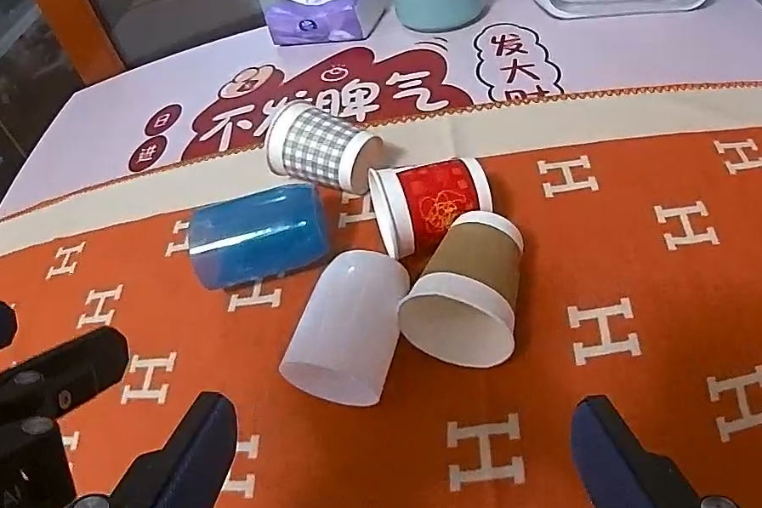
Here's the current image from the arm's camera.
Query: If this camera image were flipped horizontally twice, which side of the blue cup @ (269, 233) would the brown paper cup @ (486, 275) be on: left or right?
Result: right
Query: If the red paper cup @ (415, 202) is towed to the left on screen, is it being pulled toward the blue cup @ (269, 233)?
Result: yes
